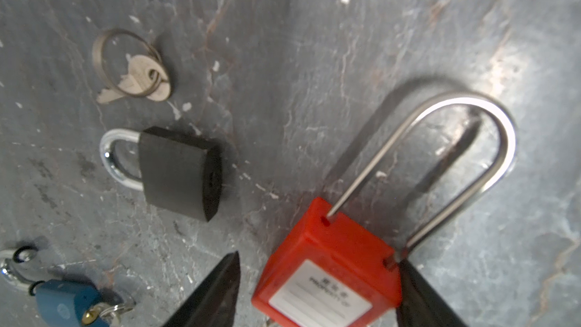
Compared to the shackle @ (x=474, y=100), does the red padlock @ (x=328, y=286) lie to the left or the right in this wrist-camera image? left
Based on the image, should the gripper go right or left to steer clear of the small black padlock @ (x=178, y=159)? right
Which vertical direction in the image should the gripper move in to avoid contact with the shackle @ (x=474, y=100)? down
On screen, relative to the red padlock @ (x=328, y=286), is the shackle @ (x=474, y=100) up or down? up
In the picture, does the path from the shackle @ (x=474, y=100) to the small black padlock @ (x=178, y=159) go down or up? down
